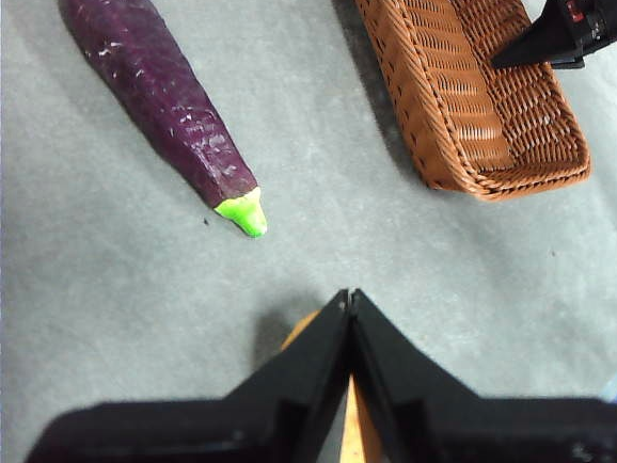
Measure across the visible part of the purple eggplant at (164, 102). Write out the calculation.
True size: about 4.0 cm
Opposite edges: (135, 122), (198, 82)
Size in pixels = sqrt((198 - 135)^2 + (122 - 82)^2) = 75 px
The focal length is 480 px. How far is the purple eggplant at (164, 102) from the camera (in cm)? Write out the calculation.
Depth = focal length * true size / size in pixels = 480 * 4.0 / 75 = 25.6 cm
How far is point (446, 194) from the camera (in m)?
0.406
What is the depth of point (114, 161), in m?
0.254
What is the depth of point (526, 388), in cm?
37.9
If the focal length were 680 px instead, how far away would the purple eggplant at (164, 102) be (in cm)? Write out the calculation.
Depth = focal length * true size / size in pixels = 680 * 4.0 / 75 = 36.3 cm
